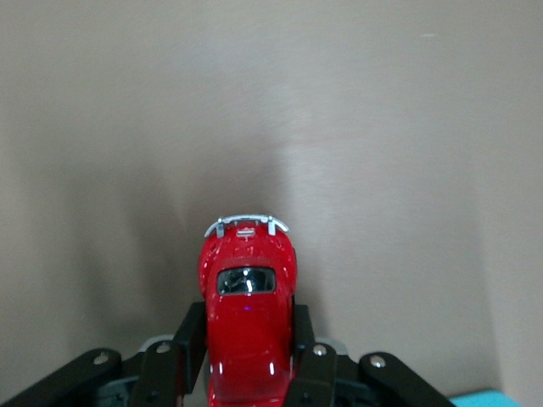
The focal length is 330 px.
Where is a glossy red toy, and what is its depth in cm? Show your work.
Position in the image: (248, 258)
Opposite edges: (206, 310), (292, 310)
Apparent span = 292 - 206 = 86 px
True span ≈ 3.5 cm
Distance from the camera = focal length · true span / apparent span = 330 · 3.5 / 86 = 13.4 cm
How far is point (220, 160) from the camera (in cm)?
16.5
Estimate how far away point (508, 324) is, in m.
0.190
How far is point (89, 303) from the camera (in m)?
0.165
